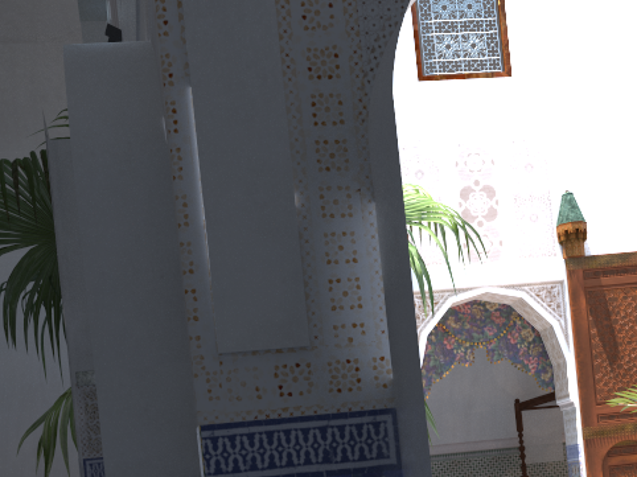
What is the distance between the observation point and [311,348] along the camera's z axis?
1789 mm

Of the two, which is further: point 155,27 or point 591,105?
point 591,105

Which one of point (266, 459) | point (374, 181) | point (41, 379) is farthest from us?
point (41, 379)

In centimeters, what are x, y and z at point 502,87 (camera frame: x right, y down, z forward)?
(122, -96, 816)

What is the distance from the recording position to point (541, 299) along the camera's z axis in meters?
7.87

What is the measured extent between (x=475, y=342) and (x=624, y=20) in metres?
2.37

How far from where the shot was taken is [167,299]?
6.05 ft

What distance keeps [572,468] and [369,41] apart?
6385 millimetres

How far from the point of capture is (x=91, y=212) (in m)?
1.86

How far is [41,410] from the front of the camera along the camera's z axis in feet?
32.4

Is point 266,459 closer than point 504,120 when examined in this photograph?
Yes

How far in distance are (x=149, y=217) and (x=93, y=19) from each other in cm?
496

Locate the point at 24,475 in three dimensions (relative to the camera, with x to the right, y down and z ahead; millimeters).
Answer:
(-2522, 1980, 9719)

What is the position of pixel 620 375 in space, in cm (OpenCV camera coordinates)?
(201, 90, 772)

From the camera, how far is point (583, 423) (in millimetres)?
7626

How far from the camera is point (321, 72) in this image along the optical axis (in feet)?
6.21

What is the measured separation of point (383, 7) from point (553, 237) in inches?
245

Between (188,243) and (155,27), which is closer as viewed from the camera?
(188,243)

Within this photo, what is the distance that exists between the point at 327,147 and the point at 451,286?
19.6 ft

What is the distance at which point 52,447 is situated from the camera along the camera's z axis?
5.80m

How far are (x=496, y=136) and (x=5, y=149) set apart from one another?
4.49 meters

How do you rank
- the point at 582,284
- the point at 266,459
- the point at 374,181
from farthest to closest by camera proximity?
the point at 582,284, the point at 374,181, the point at 266,459

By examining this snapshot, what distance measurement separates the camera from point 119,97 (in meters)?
1.94
